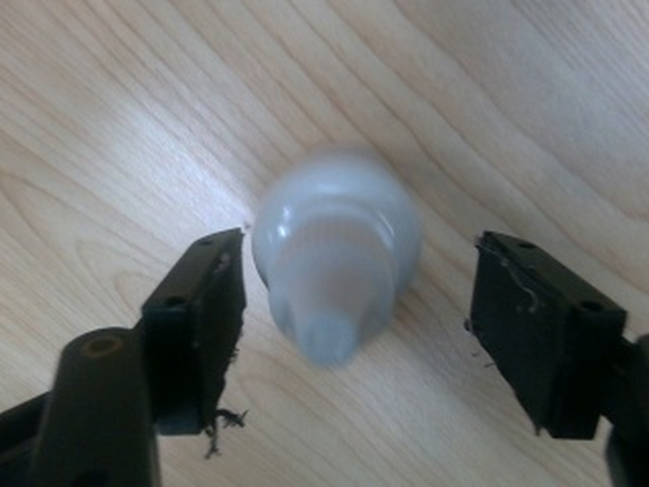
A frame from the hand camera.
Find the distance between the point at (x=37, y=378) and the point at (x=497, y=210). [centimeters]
16 centimeters.
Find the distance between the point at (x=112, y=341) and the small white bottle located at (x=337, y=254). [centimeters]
4 centimeters.
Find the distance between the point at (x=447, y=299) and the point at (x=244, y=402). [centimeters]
7 centimeters.
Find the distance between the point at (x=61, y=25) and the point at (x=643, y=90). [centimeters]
15 centimeters.
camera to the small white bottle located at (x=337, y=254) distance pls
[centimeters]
7 centimeters.
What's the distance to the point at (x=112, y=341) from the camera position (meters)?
0.07 meters.
